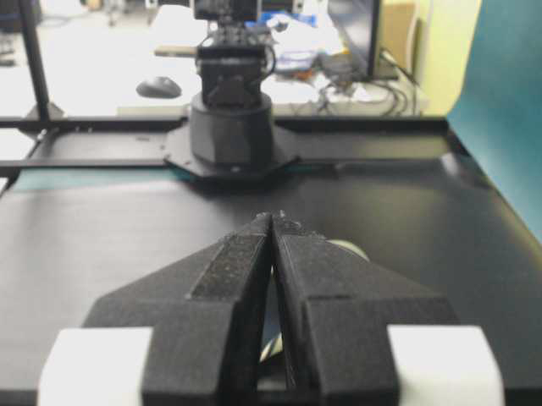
excess range of the spot at (155, 95) relative to the spot at (472, 62) = 12.6 inches.
nearest to cam (the spot at (330, 48)|the spot at (166, 243)) = The spot at (166, 243).
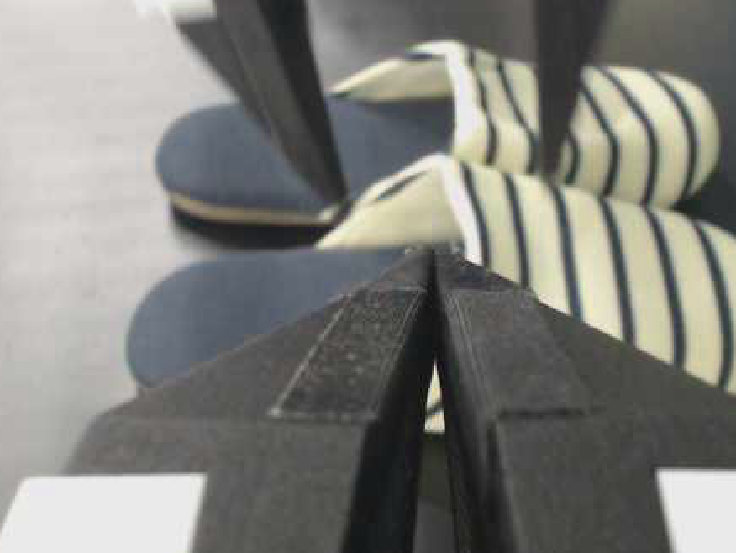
excess range of the spot at (165, 367) relative to the spot at (570, 69) = 5.5 inches.
nearest to cam (the spot at (709, 276)|the spot at (194, 246)) = The spot at (709, 276).
